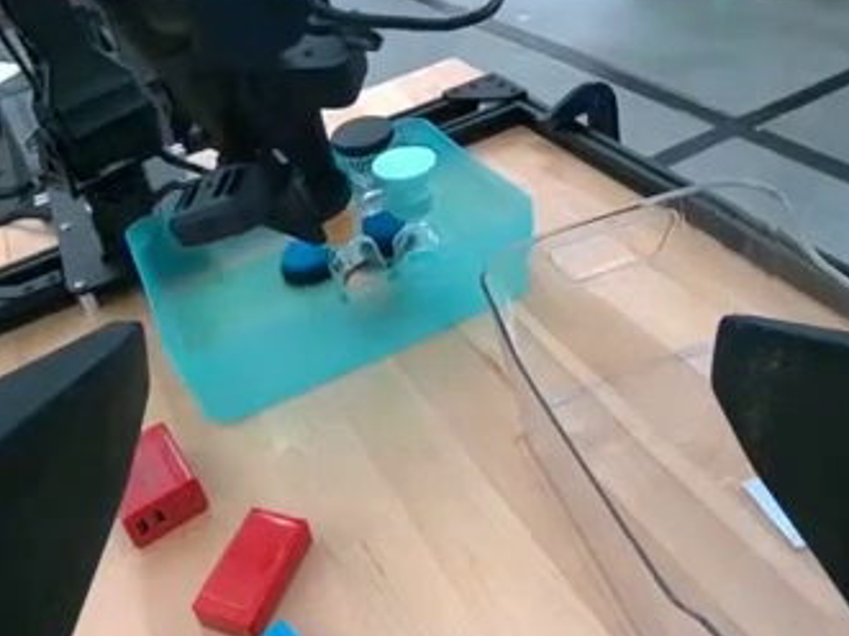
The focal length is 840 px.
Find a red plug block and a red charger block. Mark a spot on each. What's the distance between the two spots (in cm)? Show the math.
Red plug block: pixel (165, 498), depth ~ 45.5 cm
Red charger block: pixel (244, 588), depth ~ 40.5 cm
Offset in the image plane ~ 5.7 cm
Depth offset = 45.5 - 40.5 = 5.0 cm
Straight-line distance = sqrt(offset in the image plane**2 + depth offset**2) = sqrt(5.7**2 + 5.0**2) = 7.6 cm
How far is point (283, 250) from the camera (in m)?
0.682
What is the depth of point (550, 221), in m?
0.643
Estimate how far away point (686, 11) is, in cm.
302.9
